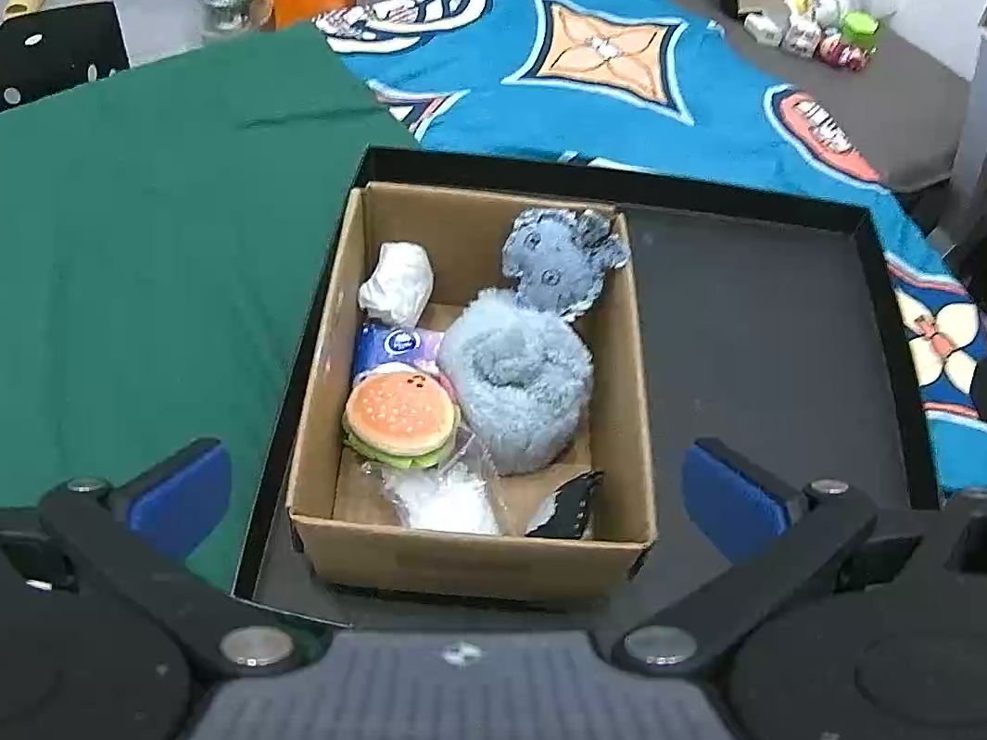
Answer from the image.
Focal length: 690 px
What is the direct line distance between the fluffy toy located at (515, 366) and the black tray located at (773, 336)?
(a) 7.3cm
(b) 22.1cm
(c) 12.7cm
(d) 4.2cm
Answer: b
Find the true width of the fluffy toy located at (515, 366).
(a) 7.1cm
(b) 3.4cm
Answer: a
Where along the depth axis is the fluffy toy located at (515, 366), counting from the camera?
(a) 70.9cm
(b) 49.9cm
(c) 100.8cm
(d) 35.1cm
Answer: d
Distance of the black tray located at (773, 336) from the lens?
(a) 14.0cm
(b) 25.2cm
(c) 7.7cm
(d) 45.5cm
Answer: d
